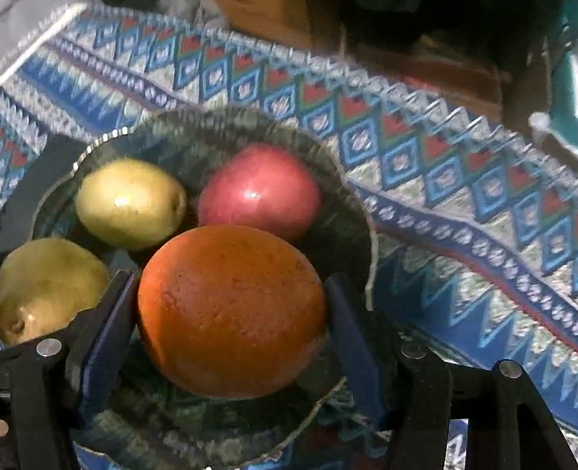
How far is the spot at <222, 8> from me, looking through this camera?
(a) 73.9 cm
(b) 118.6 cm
a
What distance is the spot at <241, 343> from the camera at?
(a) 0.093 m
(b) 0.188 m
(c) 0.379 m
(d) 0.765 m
a
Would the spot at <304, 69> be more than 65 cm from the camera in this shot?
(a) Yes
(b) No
b
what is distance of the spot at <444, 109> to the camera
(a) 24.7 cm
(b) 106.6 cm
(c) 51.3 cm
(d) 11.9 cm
a
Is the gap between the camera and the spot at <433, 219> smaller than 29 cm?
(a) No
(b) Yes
b
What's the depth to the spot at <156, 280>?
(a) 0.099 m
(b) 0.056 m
a
